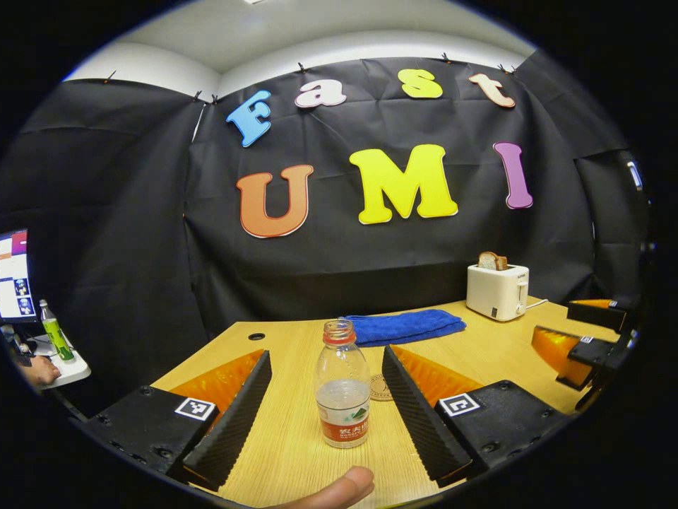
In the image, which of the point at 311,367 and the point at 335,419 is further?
the point at 311,367

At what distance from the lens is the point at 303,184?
0.70 metres

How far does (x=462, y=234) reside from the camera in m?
0.64

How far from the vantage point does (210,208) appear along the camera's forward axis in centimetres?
71.9

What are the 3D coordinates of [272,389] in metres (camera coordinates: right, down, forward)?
(-0.114, 0.268, 0.316)

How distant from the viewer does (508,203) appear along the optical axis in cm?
60.0

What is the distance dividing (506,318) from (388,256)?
1.324 ft

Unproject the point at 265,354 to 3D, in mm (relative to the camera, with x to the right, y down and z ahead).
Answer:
(-48, 76, 132)

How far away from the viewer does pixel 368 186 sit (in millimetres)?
669

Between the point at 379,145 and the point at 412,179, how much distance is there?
0.565ft

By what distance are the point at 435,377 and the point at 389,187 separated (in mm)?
654

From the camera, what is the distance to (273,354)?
463 millimetres

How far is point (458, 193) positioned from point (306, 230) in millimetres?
515

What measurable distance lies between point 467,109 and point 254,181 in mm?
926

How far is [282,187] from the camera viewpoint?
71.4 cm

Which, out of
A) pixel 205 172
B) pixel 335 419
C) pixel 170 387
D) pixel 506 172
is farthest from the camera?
pixel 205 172

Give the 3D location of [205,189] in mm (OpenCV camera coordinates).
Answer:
(-505, -289, 725)

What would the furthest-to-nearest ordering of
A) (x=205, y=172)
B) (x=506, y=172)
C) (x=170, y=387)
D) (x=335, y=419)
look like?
(x=205, y=172) → (x=506, y=172) → (x=170, y=387) → (x=335, y=419)

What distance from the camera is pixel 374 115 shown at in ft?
2.18

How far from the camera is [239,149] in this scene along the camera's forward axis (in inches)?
29.60

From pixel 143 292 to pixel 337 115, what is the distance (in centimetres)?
97.6

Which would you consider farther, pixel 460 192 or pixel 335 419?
pixel 460 192

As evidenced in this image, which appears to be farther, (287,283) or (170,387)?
(287,283)
